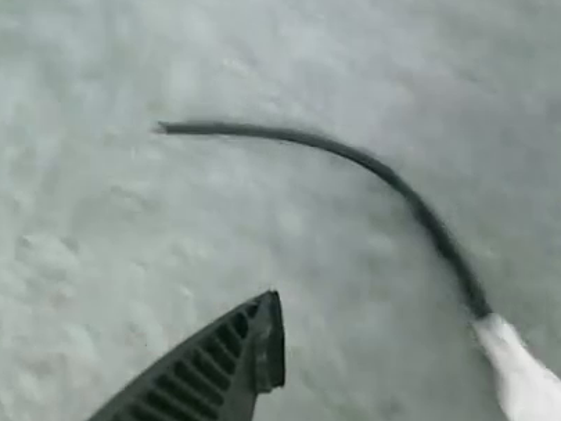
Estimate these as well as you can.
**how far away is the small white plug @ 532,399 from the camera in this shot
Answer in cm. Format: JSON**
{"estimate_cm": 19.2}

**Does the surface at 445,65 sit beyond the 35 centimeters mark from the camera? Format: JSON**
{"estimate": false}

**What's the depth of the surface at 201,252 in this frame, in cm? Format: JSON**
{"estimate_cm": 18.6}

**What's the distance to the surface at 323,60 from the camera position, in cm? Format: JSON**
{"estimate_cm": 18.9}

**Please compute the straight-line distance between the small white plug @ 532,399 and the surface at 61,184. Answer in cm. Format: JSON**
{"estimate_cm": 15.6}

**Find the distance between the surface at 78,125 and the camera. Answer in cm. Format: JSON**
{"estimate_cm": 18.1}

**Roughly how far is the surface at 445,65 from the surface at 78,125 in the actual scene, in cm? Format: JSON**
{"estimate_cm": 11.1}

